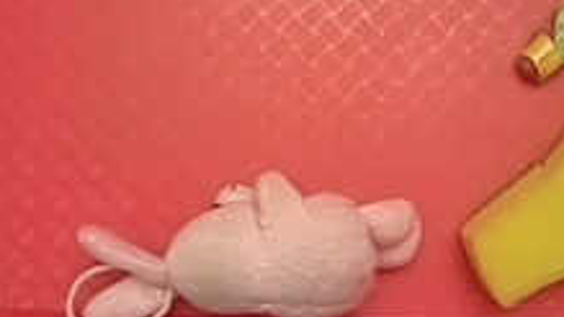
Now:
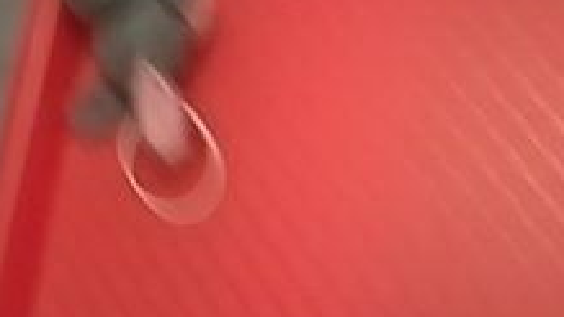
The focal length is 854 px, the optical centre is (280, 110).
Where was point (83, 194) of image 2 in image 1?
out of view
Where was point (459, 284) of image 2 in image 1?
[122, 50]
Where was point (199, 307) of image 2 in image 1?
out of view
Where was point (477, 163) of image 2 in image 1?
out of view
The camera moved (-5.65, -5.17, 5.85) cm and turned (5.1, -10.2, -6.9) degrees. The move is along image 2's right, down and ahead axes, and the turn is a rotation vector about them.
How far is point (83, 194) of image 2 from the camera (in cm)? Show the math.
Match in image 1: out of view, so can't triangulate
Estimated depth ≈ 29.4 cm
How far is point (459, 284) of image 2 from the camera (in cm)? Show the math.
Match in image 1: (122, 50)
Lens distortion: small
Corrected for the turn = (122, 50) rotated by (-5.1, 10.2, 6.9) degrees = (279, 117)
Disparity in x = 279 − 459 = -180 px
Pixels from centre = 279 − 280 = -1 px
Depth = (focal length × move right − pixels from centre × move ahead) / disparity = (854 × (-5.65) − (-1) × 5.85) / (-180) = (-4825.1 − (-5.85)) / (-180) = -4819.25 / (-180) = 26.8 cm
